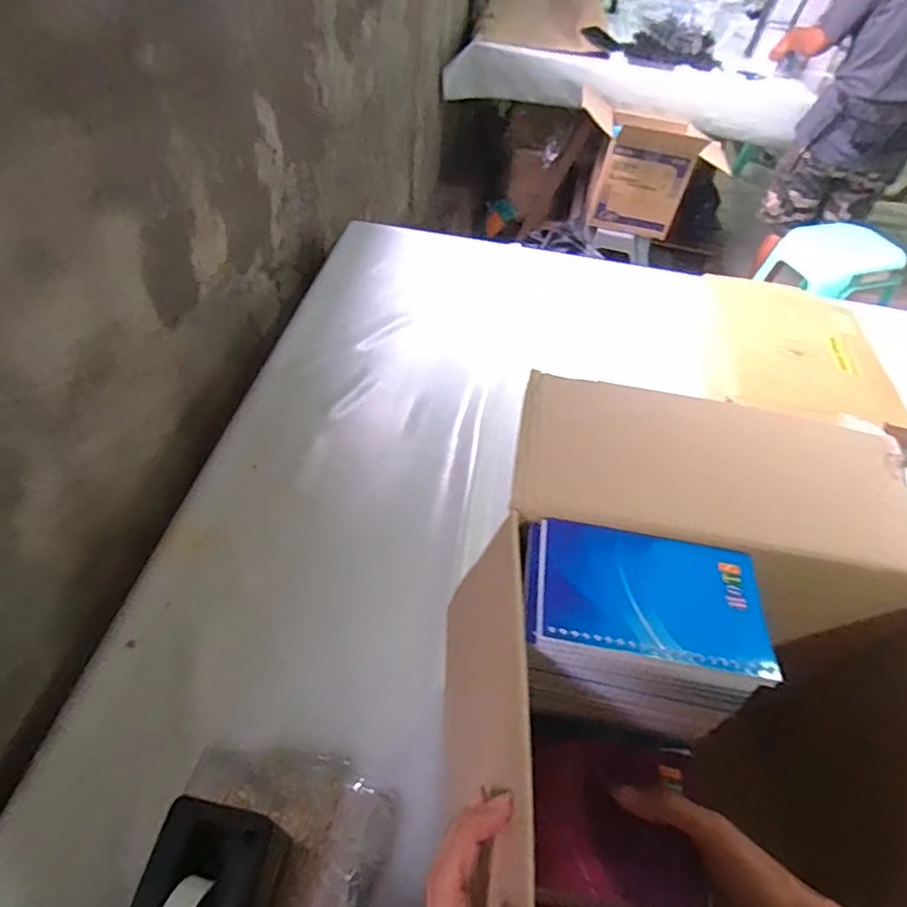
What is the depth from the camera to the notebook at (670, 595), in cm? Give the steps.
Edge pixels: (529, 578), (767, 627)
Actual size parallel to the image plane: about 14.2 cm
Apparent size = sqrt((767 - 529)^2 + (627 - 578)^2) = 243 px
Focal length: about 570 px
Distance = focal length * actual size / apparent size = 570 * 14.2 / 243 = 33.3 cm
